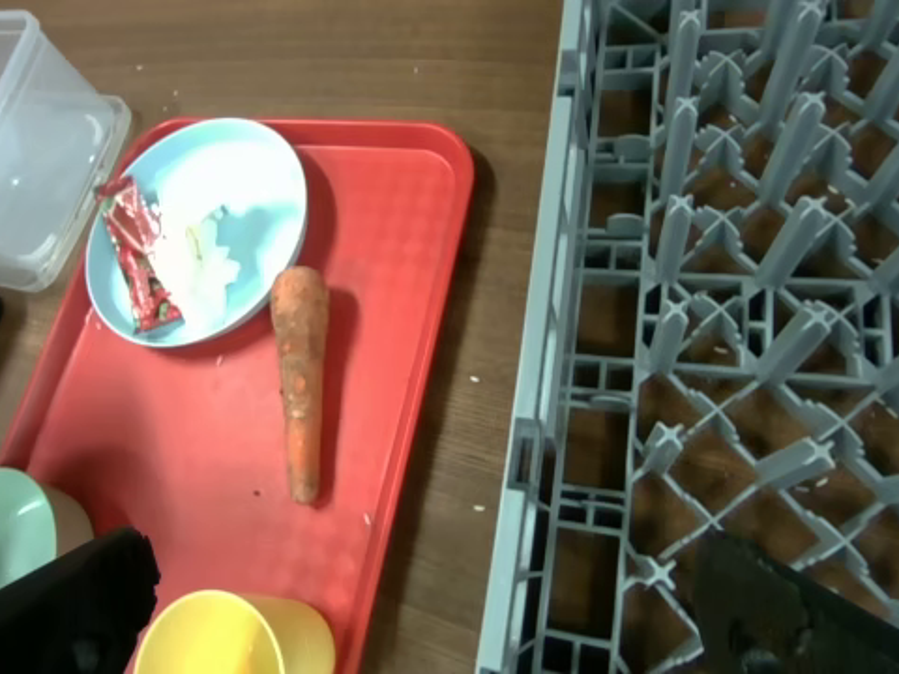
Suppose a robot drags the carrot a little to the left. Relative to the image, is that toward the centre or away from the centre?
Answer: away from the centre
If the gripper must move toward the carrot, should it shift left or right in this view?
Answer: left
